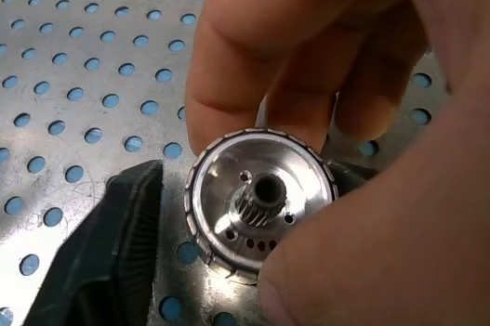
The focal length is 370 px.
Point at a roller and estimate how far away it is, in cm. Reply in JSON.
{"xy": [260, 209], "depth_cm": 8.7}
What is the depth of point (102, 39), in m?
0.150
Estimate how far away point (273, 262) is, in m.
0.067
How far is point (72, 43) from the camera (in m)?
0.148
